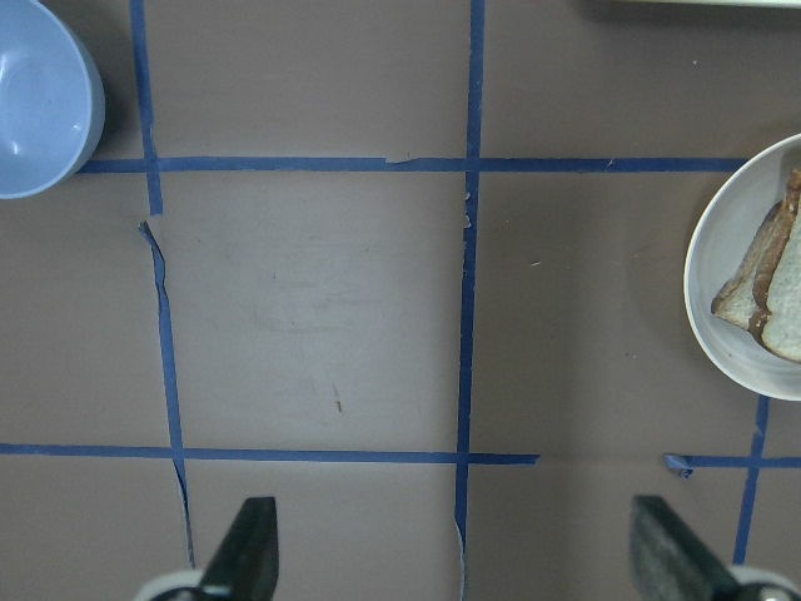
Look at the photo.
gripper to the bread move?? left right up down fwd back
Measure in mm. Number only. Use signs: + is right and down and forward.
(247, -29, 273)

